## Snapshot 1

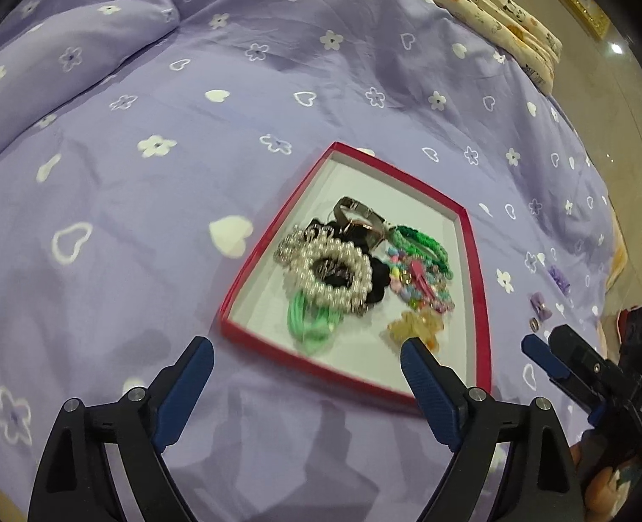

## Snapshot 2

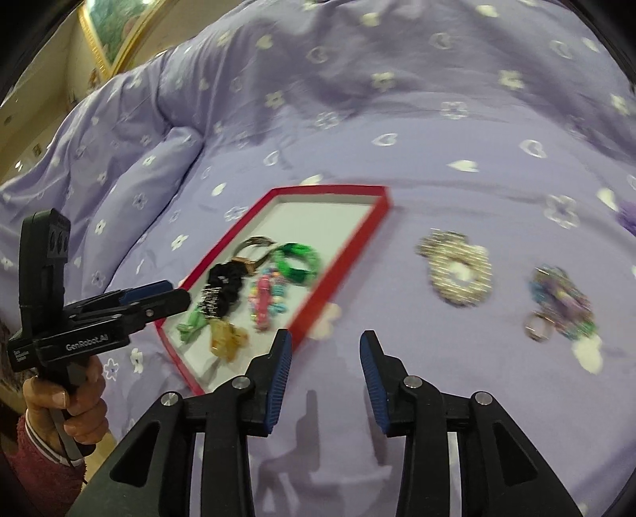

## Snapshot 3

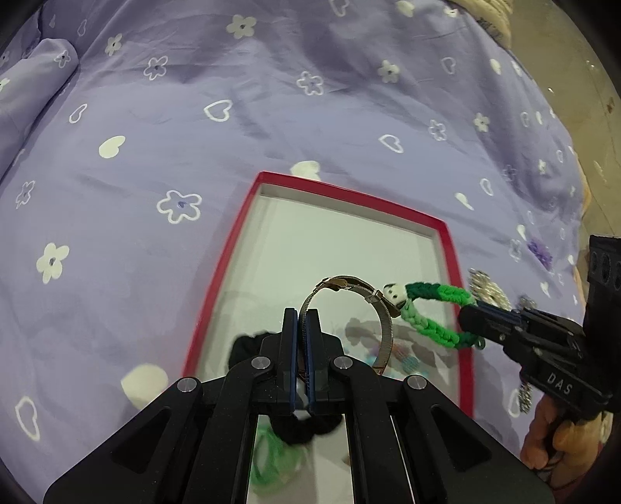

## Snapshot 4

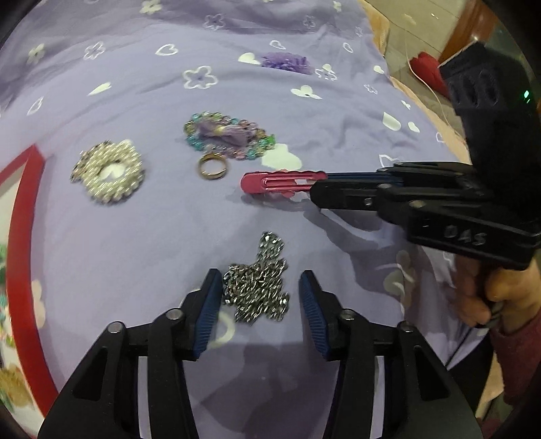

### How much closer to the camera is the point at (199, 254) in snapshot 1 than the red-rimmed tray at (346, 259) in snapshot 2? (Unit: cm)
4.9

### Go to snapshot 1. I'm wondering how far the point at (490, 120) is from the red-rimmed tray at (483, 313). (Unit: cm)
49.5

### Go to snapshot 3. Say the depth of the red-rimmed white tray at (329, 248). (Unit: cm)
21.6

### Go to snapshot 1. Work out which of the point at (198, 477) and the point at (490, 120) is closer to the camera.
point at (198, 477)

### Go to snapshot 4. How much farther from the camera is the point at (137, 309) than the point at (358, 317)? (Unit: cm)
2.7

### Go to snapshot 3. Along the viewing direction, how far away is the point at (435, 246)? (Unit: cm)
24.3

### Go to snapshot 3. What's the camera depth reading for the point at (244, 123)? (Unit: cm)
25.4

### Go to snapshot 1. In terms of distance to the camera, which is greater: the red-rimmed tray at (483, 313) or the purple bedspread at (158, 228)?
red-rimmed tray

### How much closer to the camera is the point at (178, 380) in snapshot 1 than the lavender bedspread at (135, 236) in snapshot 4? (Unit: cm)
4.8

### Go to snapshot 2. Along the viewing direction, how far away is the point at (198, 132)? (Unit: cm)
62.0

